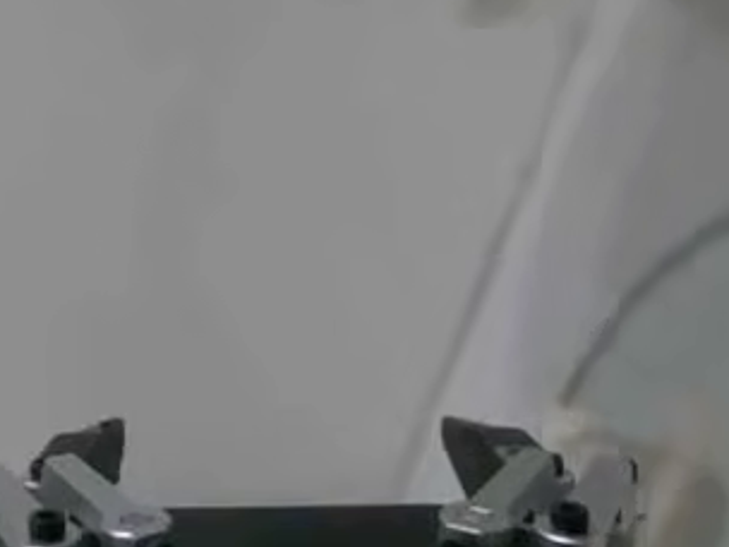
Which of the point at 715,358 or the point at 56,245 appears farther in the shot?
the point at 56,245

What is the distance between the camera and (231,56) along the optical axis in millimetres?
622

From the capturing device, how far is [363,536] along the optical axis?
17.0cm

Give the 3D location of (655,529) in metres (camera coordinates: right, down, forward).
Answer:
(0.112, 0.099, 0.331)

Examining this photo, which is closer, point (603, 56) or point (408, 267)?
point (603, 56)

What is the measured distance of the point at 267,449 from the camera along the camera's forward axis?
68.5 centimetres

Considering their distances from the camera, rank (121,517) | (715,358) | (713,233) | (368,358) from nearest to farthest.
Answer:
(121,517) < (715,358) < (713,233) < (368,358)

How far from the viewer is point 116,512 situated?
15.6cm

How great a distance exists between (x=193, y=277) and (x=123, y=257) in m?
0.061

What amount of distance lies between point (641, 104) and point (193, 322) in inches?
14.89

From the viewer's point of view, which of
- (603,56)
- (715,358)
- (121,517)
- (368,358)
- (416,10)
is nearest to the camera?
(121,517)

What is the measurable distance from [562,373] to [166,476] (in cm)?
37.5

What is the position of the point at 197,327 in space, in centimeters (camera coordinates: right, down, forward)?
(-14.3, 4.6, 66.1)

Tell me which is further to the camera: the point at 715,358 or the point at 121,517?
the point at 715,358

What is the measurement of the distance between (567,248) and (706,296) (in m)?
0.175

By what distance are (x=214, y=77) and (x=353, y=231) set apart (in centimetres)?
16.9

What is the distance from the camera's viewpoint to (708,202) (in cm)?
38.4

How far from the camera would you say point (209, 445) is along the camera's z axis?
26.79 inches

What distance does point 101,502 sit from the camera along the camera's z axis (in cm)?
15.9

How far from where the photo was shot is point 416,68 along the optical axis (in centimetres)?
63.6

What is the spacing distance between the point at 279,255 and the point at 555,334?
0.811 feet

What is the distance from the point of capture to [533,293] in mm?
556

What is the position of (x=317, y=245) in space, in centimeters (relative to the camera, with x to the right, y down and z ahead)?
(-4.1, -2.3, 65.6)
